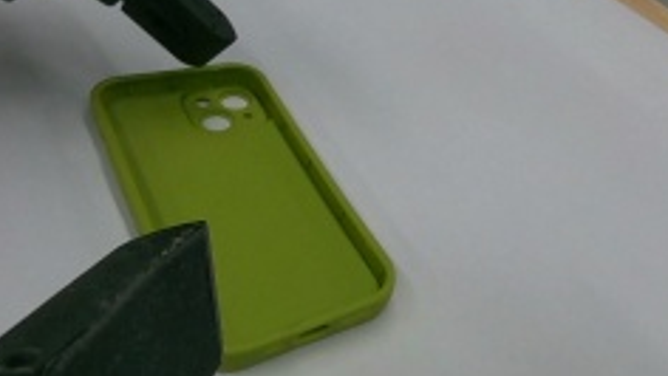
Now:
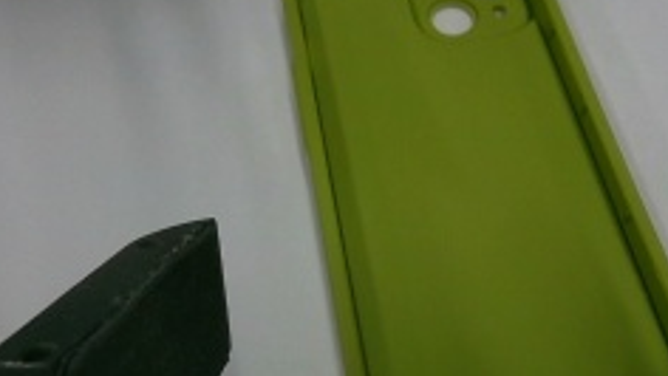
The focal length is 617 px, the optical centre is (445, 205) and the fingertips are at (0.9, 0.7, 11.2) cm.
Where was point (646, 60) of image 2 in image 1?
[345, 138]
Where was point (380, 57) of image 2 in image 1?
[169, 144]
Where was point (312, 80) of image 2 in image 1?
[127, 157]
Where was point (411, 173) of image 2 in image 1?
[200, 207]
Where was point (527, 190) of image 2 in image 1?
[279, 209]
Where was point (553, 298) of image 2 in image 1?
[301, 258]
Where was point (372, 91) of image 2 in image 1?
[166, 164]
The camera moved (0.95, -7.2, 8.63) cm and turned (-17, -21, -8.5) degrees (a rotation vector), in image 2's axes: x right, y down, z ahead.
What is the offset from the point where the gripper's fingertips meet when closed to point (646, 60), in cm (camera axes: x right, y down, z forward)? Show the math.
Match in image 1: (345, 138)
Lens distortion: small
Without the rotation = (345, 138) rotated by (17, 21, 8.5) degrees = (603, -61)
Disparity in y = -61 - 60 = -121 px
Pixels from centre = -61 - 205 = -266 px
Depth = (focal length * move down - pixels from centre * move ahead) / disparity = (617 * (-7.2) - (-266) * 8.63) / (-121) = (-4442.4 - (-2295.58)) / (-121) = -2146.82 / (-121) = 17.7 cm
Right of the camera = (x - centre x) * depth / focal length = (646 - 445) * 17.7 / 617 = 5.8 cm
Down from the camera = (y - centre y) * depth / focal length = (60 - 205) * 17.7 / 617 = -4.2 cm
From the fingertips = (right, down, depth) - fingertips = (5.8, -4.2, 17.7) - (0.9, 0.7, 11.2) = (4.9, -4.9, 6.5) cm
Would closing now pinch that exact spot? no
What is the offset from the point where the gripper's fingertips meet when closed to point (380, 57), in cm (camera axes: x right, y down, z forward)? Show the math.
Match in image 1: (169, 144)
Lens distortion: small
Without the rotation = (169, 144) rotated by (17, 21, 8.5) degrees = (426, -64)
Disparity in y = -64 - 57 = -121 px
Pixels from centre = -64 - 205 = -269 px
Depth = (focal length * move down - pixels from centre * move ahead) / disparity = (617 * (-7.2) - (-269) * 8.63) / (-121) = (-4442.4 - (-2321.47)) / (-121) = -2120.93 / (-121) = 17.5 cm
Right of the camera = (x - centre x) * depth / focal length = (380 - 445) * 17.5 / 617 = -1.8 cm
Down from the camera = (y - centre y) * depth / focal length = (57 - 205) * 17.5 / 617 = -4.2 cm
From the fingertips = (right, down, depth) - fingertips = (-1.8, -4.2, 17.5) - (0.9, 0.7, 11.2) = (-2.7, -4.9, 6.3) cm
Would closing now pinch that exact spot? no
